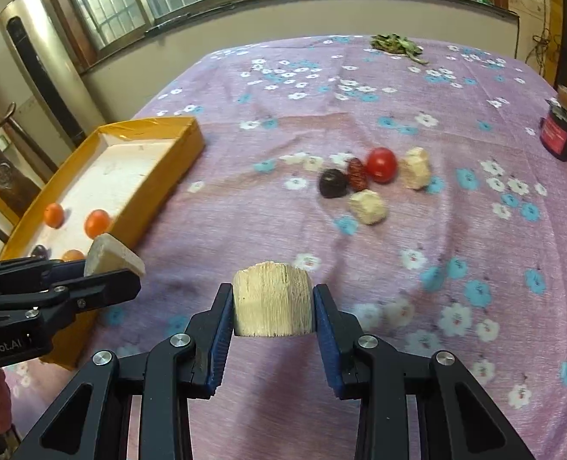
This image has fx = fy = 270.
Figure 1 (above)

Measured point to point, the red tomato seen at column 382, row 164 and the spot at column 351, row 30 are 115.7 centimeters apart.
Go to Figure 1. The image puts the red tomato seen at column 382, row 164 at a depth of 20.2 centimeters.
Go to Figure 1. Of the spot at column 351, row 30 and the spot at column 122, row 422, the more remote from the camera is the spot at column 351, row 30.
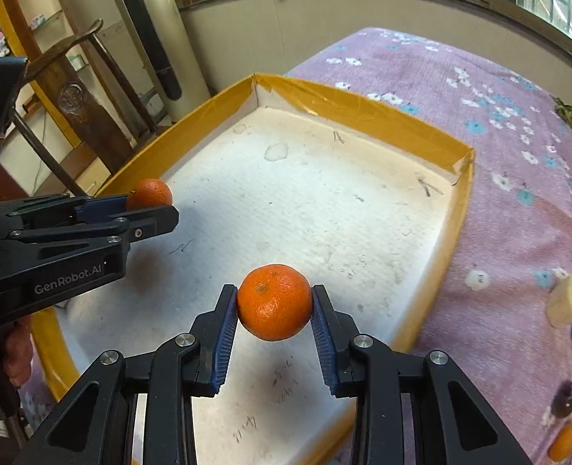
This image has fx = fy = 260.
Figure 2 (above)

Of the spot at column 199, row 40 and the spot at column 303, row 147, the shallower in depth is the spot at column 303, row 147.
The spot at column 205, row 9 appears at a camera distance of 113.8 centimeters.
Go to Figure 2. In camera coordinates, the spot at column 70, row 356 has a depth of 12.7 centimeters.
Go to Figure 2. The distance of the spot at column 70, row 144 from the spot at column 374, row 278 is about 199.7 centimeters.
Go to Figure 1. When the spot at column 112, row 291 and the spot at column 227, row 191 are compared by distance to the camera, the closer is the spot at column 112, row 291.
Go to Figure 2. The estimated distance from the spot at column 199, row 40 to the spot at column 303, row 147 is 185.6 centimeters.
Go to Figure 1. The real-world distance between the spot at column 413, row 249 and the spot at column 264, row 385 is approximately 13.8 centimeters.
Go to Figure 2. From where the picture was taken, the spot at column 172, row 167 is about 21.8 centimeters away.
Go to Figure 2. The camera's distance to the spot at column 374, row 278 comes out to 15.4 centimeters.
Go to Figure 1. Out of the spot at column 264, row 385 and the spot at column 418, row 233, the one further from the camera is the spot at column 418, row 233.
